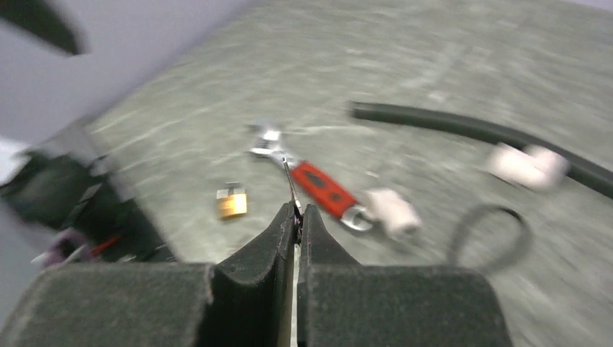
true distance the spot at (410, 63) to the spot at (167, 168) - 0.433 meters
nearer item, the spot at (167, 168) vs the spot at (254, 262) - The spot at (254, 262)
farther target (the spot at (382, 158), the spot at (580, 279)) - The spot at (382, 158)
estimated depth of the spot at (59, 27) - 0.139 meters
the spot at (410, 63) depth from viewpoint - 0.513 meters
depth at the spot at (498, 52) - 0.486 meters
